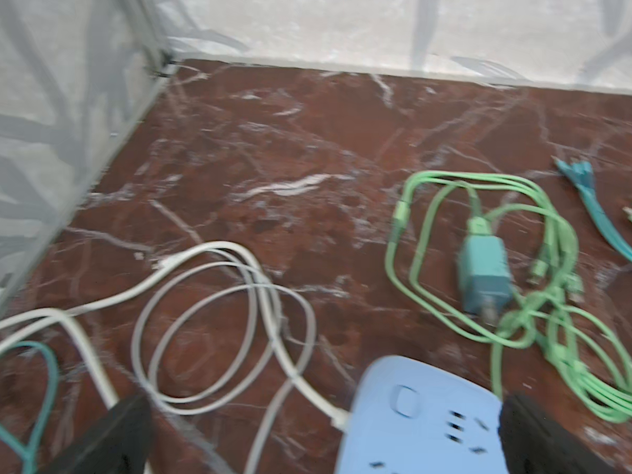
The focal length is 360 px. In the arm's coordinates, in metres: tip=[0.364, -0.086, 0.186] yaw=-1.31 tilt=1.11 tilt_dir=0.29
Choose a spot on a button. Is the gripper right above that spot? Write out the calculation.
Button: at (406, 403)
Spot straight below the gripper: (336, 460)
Error right in the image: about 0.046 m
Error up in the image: about 0.029 m
Image right, in the arm's axes = (cos(yaw), sin(yaw)) = (cos(-1.31), sin(-1.31)) = (0.258, -0.966)
Image up, in the arm's axes = (-sin(yaw), cos(yaw)) = (0.966, 0.258)
Move = error right * image right + error up * image up = 0.046 * (0.258, -0.966) + 0.029 * (0.966, 0.258) = (0.040, -0.037) m
Target = tip + move = (0.364, -0.086) + (0.040, -0.037) = (0.404, -0.123) m
Length of the move = sqrt(0.040^2 + (-0.037)^2) = 0.054 m
Lined up (within 0.02 m)? 0.054 >= 0.02, so no
